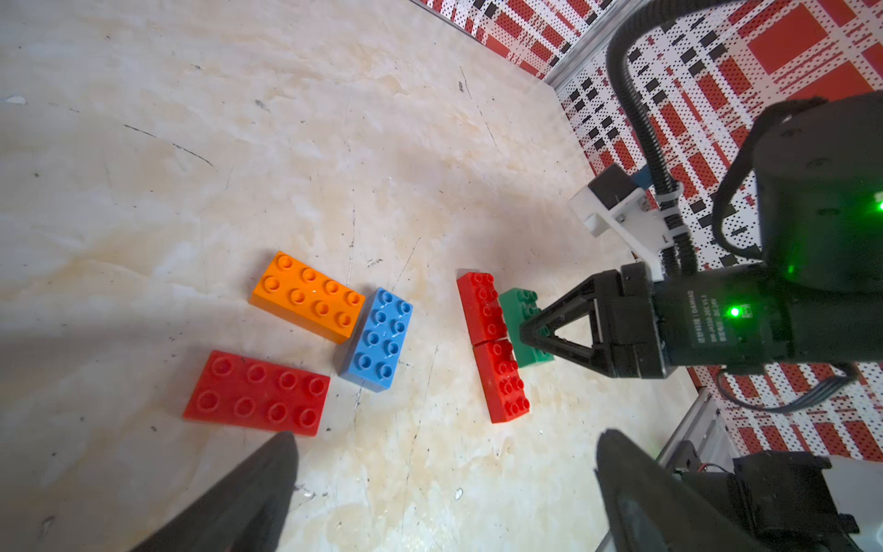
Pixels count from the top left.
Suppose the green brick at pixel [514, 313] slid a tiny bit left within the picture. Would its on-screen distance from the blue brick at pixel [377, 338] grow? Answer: no
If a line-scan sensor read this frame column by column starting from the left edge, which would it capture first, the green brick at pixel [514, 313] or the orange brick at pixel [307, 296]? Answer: the orange brick
